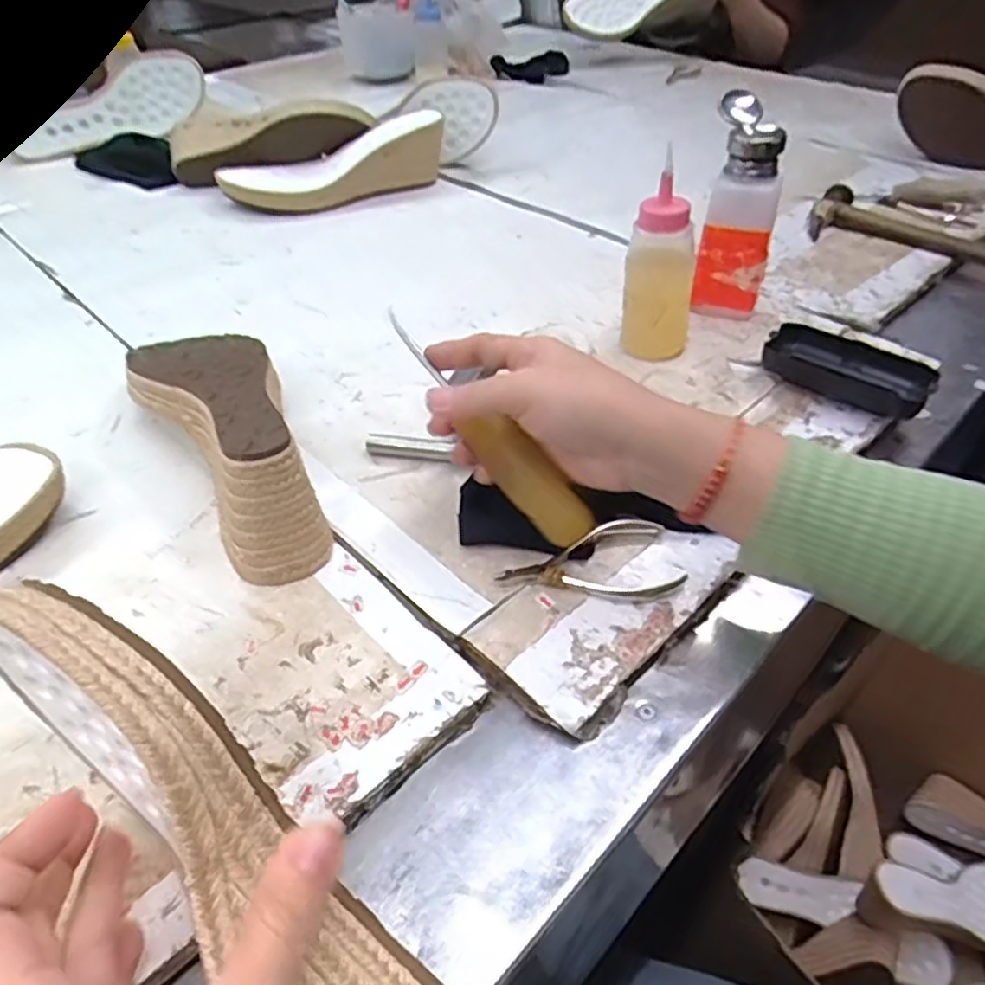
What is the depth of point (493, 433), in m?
0.362
